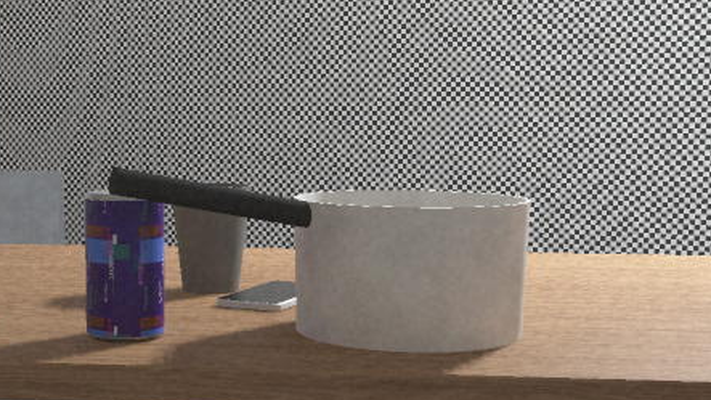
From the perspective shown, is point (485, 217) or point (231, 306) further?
point (231, 306)

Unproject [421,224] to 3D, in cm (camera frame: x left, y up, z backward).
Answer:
(-5.1, -1.9, -91.6)

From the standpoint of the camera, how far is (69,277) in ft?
4.251

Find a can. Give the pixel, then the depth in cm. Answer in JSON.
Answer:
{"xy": [124, 269], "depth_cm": 92.4}

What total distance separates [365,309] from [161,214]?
18.4cm

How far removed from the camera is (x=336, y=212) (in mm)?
937

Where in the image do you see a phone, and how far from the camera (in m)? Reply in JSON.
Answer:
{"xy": [262, 297], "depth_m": 1.126}

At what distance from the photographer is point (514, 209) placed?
3.133 ft

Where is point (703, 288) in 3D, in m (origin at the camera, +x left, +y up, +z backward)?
(-0.374, -0.097, -1.307)

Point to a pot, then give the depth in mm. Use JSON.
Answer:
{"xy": [385, 261], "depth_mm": 921}

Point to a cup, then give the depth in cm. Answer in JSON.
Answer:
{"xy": [211, 248], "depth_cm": 118.5}

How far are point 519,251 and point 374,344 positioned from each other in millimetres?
143

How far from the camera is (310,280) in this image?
967 mm

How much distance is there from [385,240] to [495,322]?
0.115 meters

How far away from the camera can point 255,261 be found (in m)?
1.467

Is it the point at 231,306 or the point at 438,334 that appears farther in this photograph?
the point at 231,306

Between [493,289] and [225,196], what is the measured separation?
22.7 cm

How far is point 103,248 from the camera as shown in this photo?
3.032ft

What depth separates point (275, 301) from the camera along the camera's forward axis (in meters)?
1.109

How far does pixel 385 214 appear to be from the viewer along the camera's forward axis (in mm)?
918
